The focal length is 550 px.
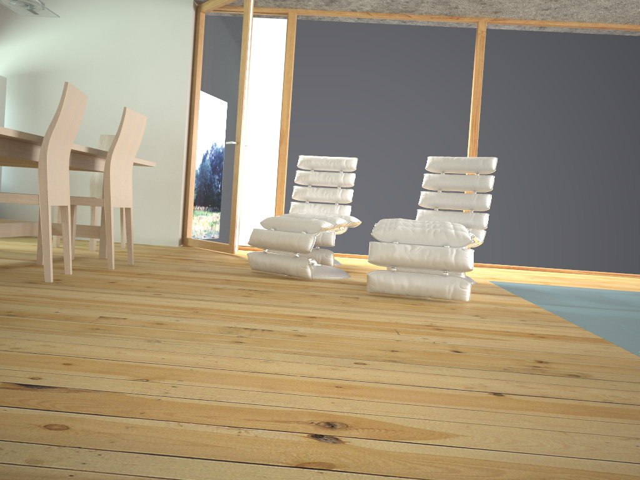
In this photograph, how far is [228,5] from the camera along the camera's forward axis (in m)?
5.17

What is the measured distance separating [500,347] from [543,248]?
3.79m

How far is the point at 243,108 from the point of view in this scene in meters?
4.92

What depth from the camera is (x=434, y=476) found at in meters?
0.98

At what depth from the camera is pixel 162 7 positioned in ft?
18.0

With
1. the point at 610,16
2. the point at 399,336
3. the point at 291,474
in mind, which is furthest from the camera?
the point at 610,16

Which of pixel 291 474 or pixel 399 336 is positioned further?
pixel 399 336

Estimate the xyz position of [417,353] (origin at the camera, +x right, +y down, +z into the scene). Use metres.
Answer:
(0.32, 0.43, 1.85)

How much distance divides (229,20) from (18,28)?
2229 millimetres

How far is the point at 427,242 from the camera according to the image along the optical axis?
10.2ft

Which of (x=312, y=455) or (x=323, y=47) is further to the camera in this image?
(x=323, y=47)

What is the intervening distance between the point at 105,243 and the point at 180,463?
3.35 meters

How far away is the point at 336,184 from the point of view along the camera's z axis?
510 centimetres

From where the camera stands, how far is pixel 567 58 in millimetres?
5426

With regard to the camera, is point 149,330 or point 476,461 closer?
point 476,461

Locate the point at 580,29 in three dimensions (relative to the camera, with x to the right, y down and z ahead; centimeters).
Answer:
(254, -189, 541)

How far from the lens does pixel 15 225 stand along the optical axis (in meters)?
3.73

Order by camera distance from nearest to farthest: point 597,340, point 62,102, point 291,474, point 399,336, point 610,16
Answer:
point 291,474
point 399,336
point 597,340
point 62,102
point 610,16

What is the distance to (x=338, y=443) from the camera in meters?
1.09

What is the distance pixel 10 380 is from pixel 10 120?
5.09 meters

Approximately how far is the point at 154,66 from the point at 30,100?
1311 mm

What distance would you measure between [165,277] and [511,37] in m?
4.15

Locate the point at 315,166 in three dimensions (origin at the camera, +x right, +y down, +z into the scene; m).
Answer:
(-0.04, -0.53, 5.20)
